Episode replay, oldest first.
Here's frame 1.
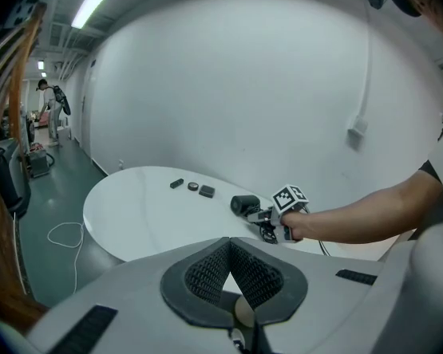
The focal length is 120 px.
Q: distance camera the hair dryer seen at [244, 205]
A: 448 mm
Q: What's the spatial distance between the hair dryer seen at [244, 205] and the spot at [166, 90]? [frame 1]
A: 910 mm
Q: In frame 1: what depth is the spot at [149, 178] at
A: 527 mm
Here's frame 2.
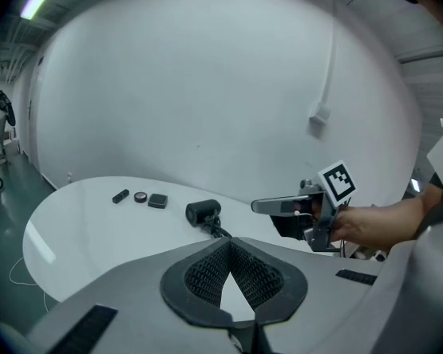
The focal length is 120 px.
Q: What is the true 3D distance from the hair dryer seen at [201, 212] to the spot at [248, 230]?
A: 217 mm
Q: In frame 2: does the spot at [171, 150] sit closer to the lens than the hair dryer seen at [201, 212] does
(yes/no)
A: no
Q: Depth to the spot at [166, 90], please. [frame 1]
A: 711 mm
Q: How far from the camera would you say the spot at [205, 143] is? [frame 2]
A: 566 mm
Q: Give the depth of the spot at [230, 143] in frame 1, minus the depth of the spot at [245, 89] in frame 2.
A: 194 mm
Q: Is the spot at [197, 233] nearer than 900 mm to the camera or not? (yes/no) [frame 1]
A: yes
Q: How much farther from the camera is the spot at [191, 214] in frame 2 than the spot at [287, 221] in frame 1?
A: 77 mm
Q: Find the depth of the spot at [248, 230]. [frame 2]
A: 458 mm
